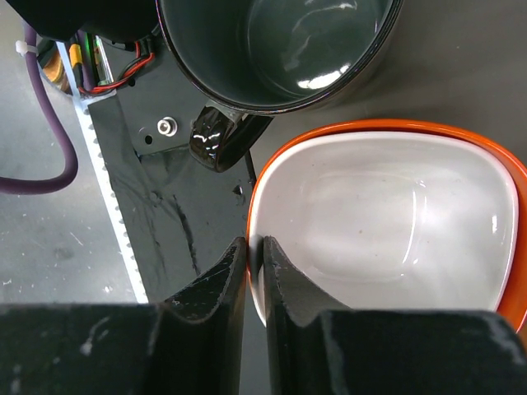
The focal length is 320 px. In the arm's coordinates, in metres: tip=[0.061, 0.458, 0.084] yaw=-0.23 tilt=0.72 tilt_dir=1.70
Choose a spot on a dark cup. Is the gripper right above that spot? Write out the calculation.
Dark cup: pixel (266, 58)
Where the gripper would land: (255, 243)
Gap right in the picture ≈ -0.013 m (measured parallel to the ground, though from here the point appears right of the landing spot)
Gap up in the picture ≈ 0.094 m
Picture right, in the arm's axes = (cos(yaw), sin(yaw)) = (cos(-0.23), sin(-0.23)) = (0.974, -0.228)
Picture up, in the arm's axes = (-sin(yaw), cos(yaw)) = (0.228, 0.974)
Move = gap right × picture right + gap up × picture up = -0.013 × (0.974, -0.228) + 0.094 × (0.228, 0.974) = (0.009, 0.095) m
Target = tip + move = (0.061, 0.458) + (0.009, 0.095) = (0.070, 0.553) m
Length of the move = √(0.009² + 0.095²) = 0.095 m
Lined up (within 0.02 m)? 0.095 ≥ 0.02, so no
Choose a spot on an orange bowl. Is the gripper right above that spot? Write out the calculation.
Orange bowl: pixel (513, 304)
Where the gripper would land: (255, 243)
Gap right in the picture ≈ 0.103 m
Gap up in the picture ≈ -0.012 m
Picture right, in the arm's axes = (cos(yaw), sin(yaw)) = (cos(-0.23), sin(-0.23)) = (0.974, -0.228)
Picture up, in the arm's axes = (-sin(yaw), cos(yaw)) = (0.228, 0.974)
Move = gap right × picture right + gap up × picture up = 0.103 × (0.974, -0.228) + (-0.012) × (0.228, 0.974) = (0.098, -0.035) m
Target = tip + move = (0.061, 0.458) + (0.098, -0.035) = (0.159, 0.423) m
Length of the move = √(0.098² + (-0.035)²) = 0.104 m
Lined up (within 0.02 m)? 0.104 ≥ 0.02, so no
